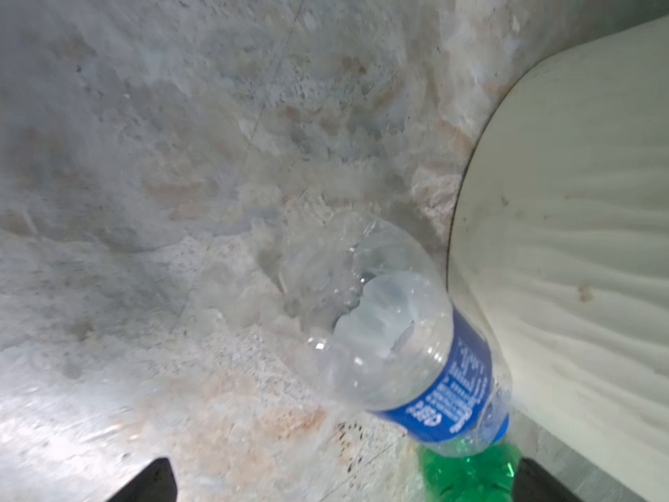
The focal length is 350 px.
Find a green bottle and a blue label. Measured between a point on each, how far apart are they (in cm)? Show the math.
Green bottle: at (468, 485), depth ≈ 19.1 cm
Blue label: at (440, 415), depth ≈ 13.2 cm
Gap across the image ≈ 6.5 cm
Depth gap = 19.1 - 13.2 = 5.9 cm
Straight-line distance = sqrt(gap across the image^2 + depth gap^2) = sqrt(6.5^2 + 5.9^2) = 8.8 cm
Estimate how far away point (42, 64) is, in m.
0.097
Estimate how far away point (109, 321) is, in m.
0.118
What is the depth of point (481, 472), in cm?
19.3
